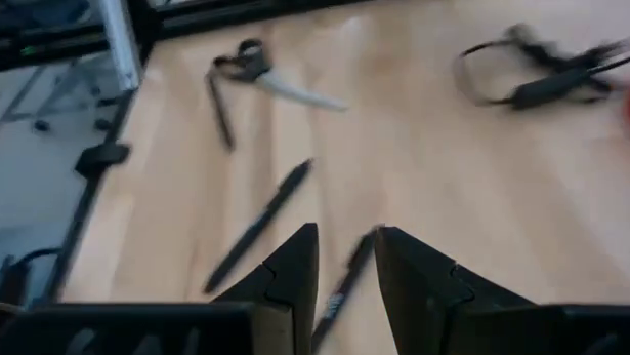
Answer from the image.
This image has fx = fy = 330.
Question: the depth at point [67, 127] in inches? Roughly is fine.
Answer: 68 inches

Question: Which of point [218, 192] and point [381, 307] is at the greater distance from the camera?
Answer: Point [218, 192]

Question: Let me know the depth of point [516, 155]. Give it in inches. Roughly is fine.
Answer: 11 inches

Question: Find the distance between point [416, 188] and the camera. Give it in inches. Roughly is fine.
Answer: 11 inches

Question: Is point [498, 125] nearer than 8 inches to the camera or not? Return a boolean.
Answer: False

